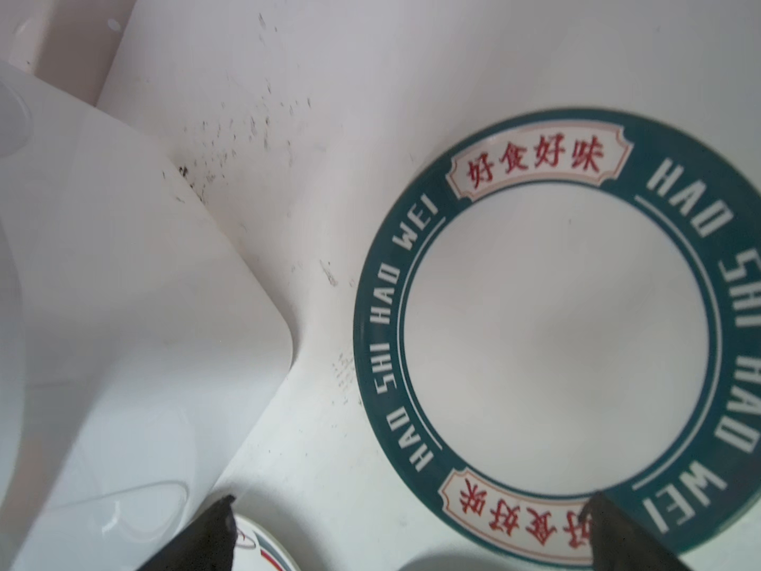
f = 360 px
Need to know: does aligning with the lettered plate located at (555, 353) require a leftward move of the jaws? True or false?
False.
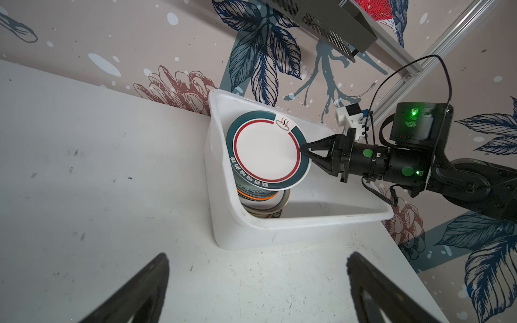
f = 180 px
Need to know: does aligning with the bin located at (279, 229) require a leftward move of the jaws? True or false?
False.
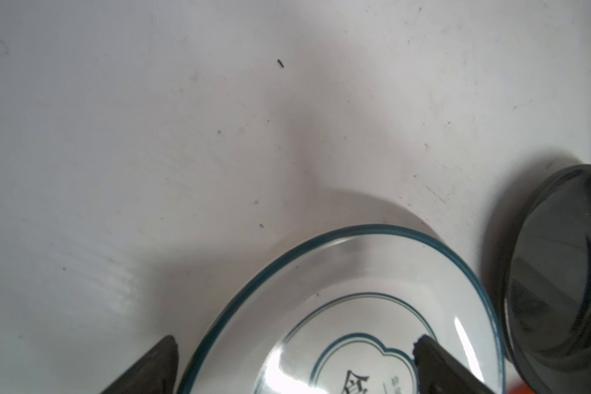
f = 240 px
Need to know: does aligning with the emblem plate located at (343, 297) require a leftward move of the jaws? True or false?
False.
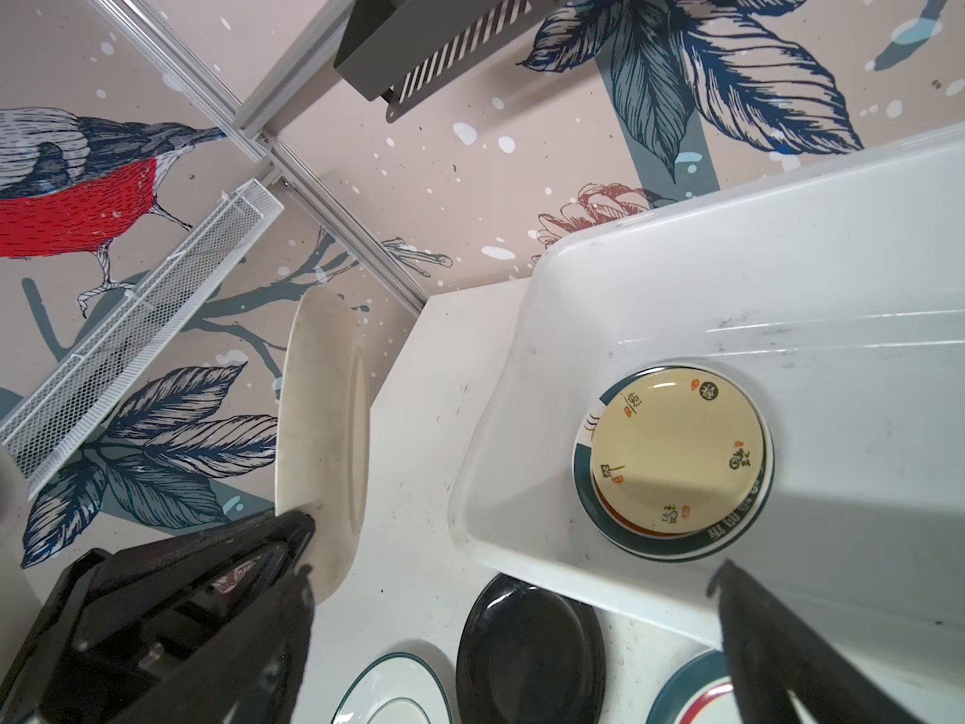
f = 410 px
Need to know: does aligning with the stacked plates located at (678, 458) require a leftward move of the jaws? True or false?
False.
